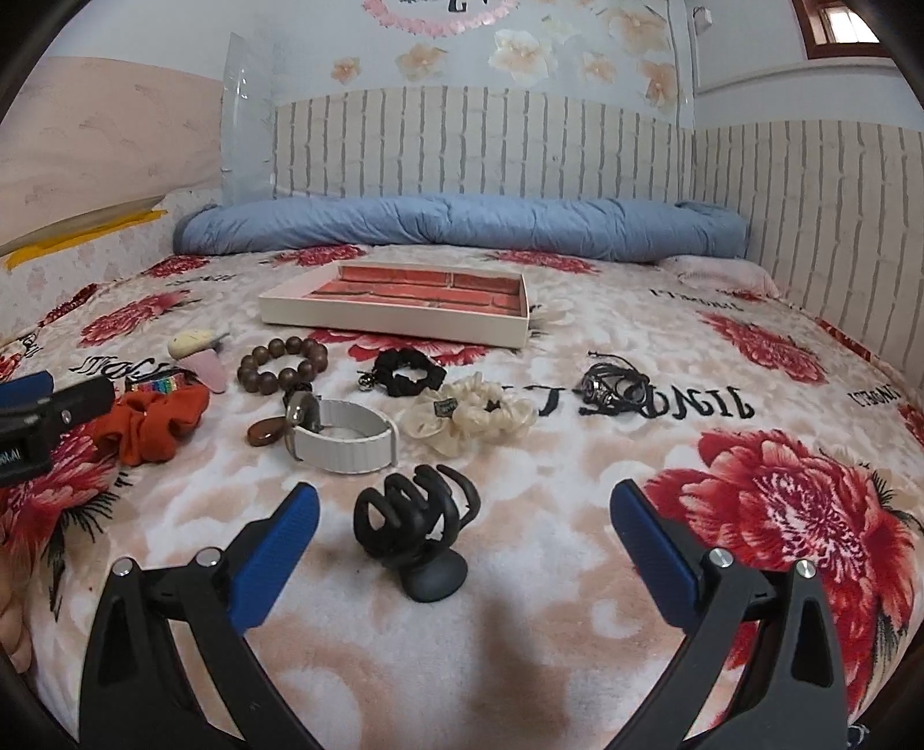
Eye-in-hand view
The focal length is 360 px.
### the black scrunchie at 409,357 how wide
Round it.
7 centimetres

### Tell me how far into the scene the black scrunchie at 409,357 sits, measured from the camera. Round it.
32 centimetres

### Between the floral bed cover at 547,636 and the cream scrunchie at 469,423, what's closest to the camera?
The floral bed cover

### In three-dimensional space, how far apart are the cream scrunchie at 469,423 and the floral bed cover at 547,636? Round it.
12 centimetres

